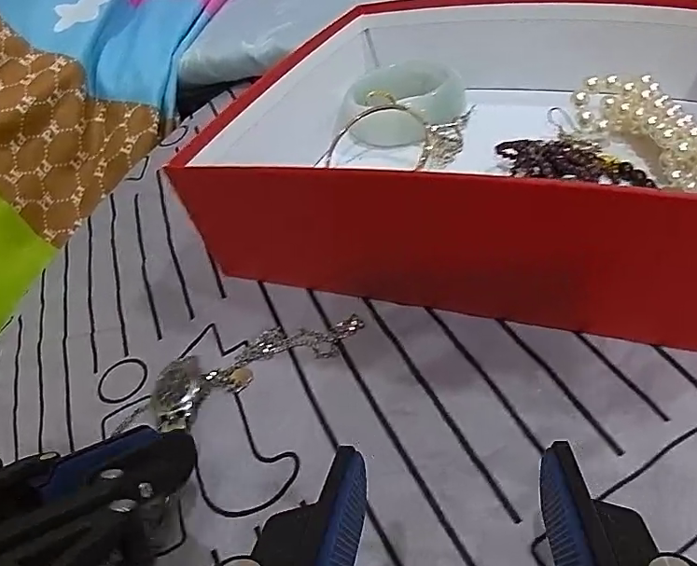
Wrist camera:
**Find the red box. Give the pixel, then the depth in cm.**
(476, 245), 18.4 centimeters

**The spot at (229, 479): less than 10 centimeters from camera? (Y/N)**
N

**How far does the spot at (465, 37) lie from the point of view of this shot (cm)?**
31.9 centimeters

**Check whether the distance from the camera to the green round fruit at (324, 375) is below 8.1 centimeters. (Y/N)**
There isn't a green round fruit in this view.

